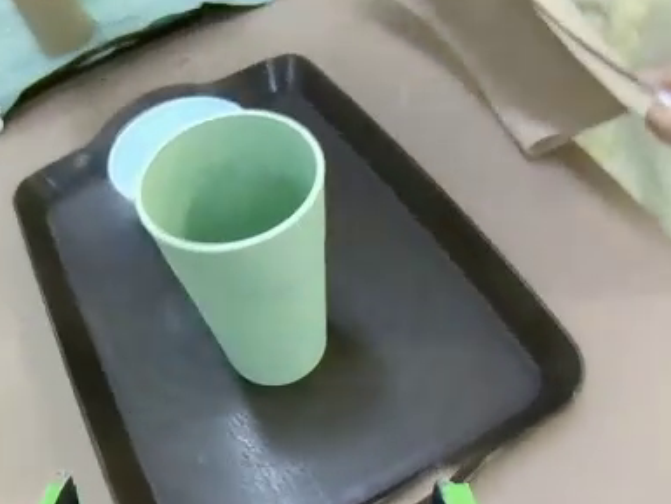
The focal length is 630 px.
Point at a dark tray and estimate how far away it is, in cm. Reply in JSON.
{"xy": [415, 372], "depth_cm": 38.5}
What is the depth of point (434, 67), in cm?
52.8
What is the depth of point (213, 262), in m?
0.27
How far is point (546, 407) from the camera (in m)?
0.35
